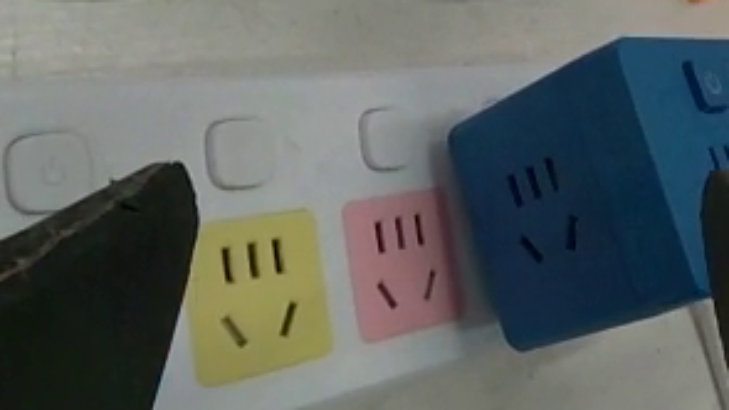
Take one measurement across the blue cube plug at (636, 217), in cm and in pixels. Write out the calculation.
Actual size ≈ 5.7 cm
Edge pixels: (579, 59), (669, 308)
Apparent size = √((669 − 579)² + (308 − 59)²) = 265 px
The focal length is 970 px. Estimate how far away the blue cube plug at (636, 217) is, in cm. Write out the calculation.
Depth = focal length × actual size / apparent size = 970 × 5.7 / 265 = 20.9 cm
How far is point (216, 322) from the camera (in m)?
0.20
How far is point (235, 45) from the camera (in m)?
0.26
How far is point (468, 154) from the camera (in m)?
0.24
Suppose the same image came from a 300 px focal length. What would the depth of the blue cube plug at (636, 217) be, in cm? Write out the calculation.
Depth = focal length × actual size / apparent size = 300 × 5.7 / 265 = 6.5 cm
